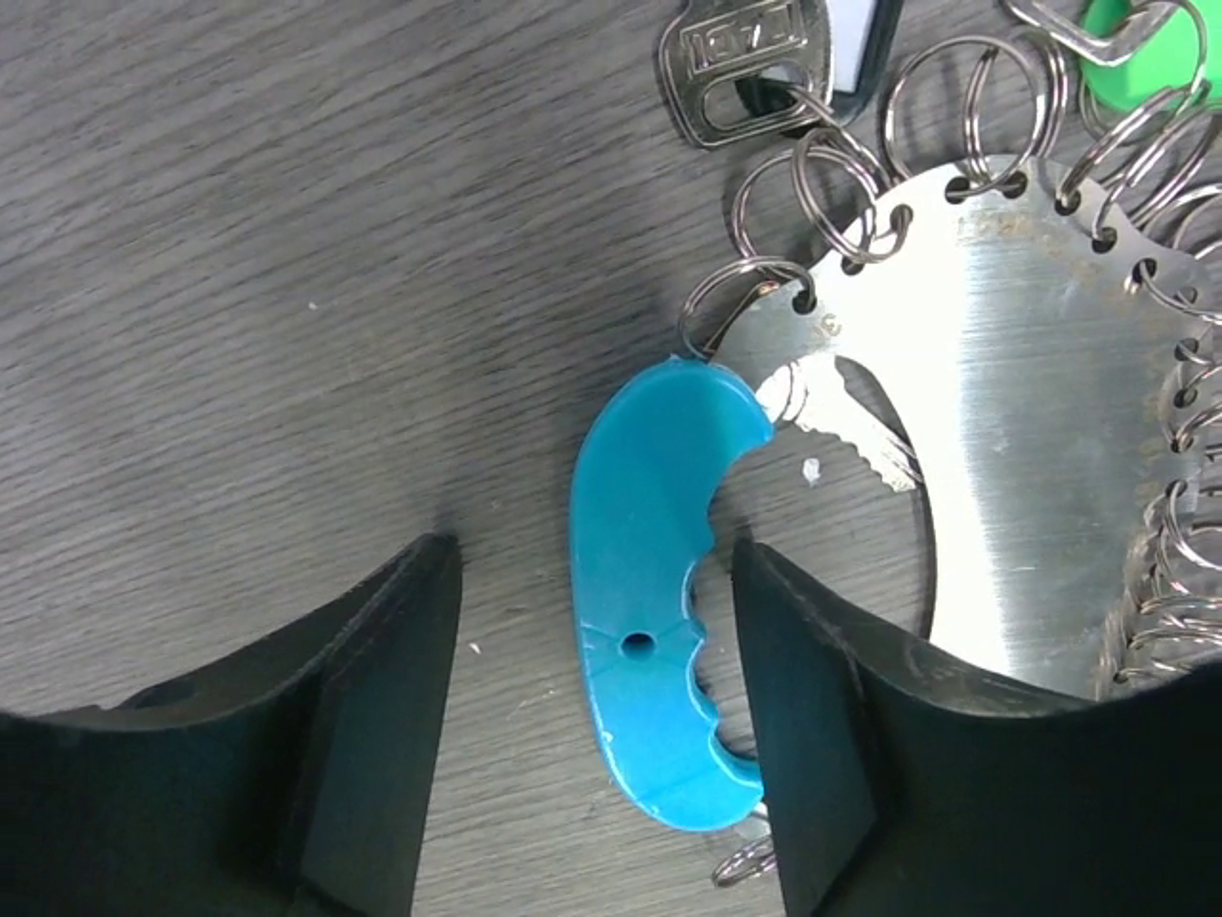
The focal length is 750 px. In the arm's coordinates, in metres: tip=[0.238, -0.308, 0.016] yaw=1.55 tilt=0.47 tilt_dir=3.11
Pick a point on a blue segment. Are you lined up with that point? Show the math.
Blue segment: pixel (659, 449)
Spot straight below the gripper: (595, 554)
Gap right in the image ≈ 0.011 m
Gap up in the image ≈ 0.025 m
Image right, in the arm's axes = (cos(yaw), sin(yaw)) = (cos(1.55), sin(1.55)) = (0.021, 1.000)
Image up, in the arm's axes = (-sin(yaw), cos(yaw)) = (-1.000, 0.021)
Move = gap right · image right + gap up · image up = 0.011 · (0.021, 1.000) + 0.025 · (-1.000, 0.021) = (-0.025, 0.012) m
Goal = tip + move = (0.238, -0.308) + (-0.025, 0.012) = (0.213, -0.296) m
Distance to move = √((-0.025)² + 0.012²) = 0.028 m
Lined up (within 0.02 m)? 0.028 ≥ 0.02, so no
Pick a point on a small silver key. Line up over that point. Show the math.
Small silver key: pixel (804, 396)
Spot straight below the gripper: (595, 554)
Gap right in the image ≈ 0.038 m
Gap up in the image ≈ 0.033 m
Image right, in the arm's axes = (cos(yaw), sin(yaw)) = (cos(1.55), sin(1.55)) = (0.021, 1.000)
Image up, in the arm's axes = (-sin(yaw), cos(yaw)) = (-1.000, 0.021)
Move = gap right · image right + gap up · image up = 0.038 · (0.021, 1.000) + 0.033 · (-1.000, 0.021) = (-0.032, 0.039) m
Goal = tip + move = (0.238, -0.308) + (-0.032, 0.039) = (0.206, -0.269) m
Distance to move = √((-0.032)² + 0.039²) = 0.050 m
Lined up already (within 0.02 m)? 0.050 ≥ 0.02, so no
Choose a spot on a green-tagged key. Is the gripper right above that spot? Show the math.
Green-tagged key: pixel (1165, 65)
Spot straight below the gripper: (595, 554)
Gap right in the image ≈ 0.086 m
Gap up in the image ≈ 0.087 m
Image right, in the arm's axes = (cos(yaw), sin(yaw)) = (cos(1.55), sin(1.55)) = (0.021, 1.000)
Image up, in the arm's axes = (-sin(yaw), cos(yaw)) = (-1.000, 0.021)
Move = gap right · image right + gap up · image up = 0.086 · (0.021, 1.000) + 0.087 · (-1.000, 0.021) = (-0.085, 0.088) m
Goal = tip + move = (0.238, -0.308) + (-0.085, 0.088) = (0.153, -0.220) m
Distance to move = √((-0.085)² + 0.088²) = 0.122 m
Lined up (within 0.02 m)? 0.122 ≥ 0.02, so no
